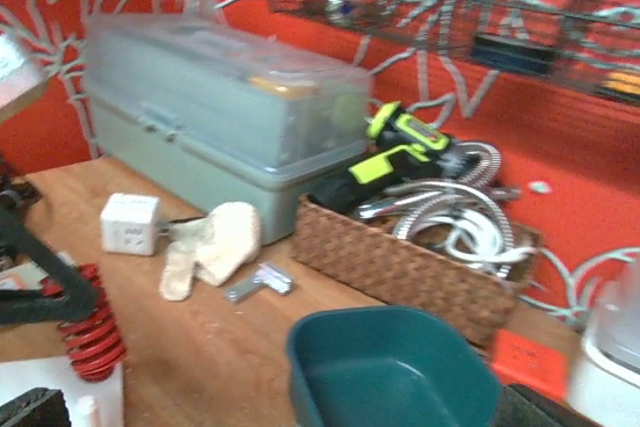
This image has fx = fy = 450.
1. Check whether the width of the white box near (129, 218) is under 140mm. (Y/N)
Y
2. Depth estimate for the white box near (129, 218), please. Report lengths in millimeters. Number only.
511
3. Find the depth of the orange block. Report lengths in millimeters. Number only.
395
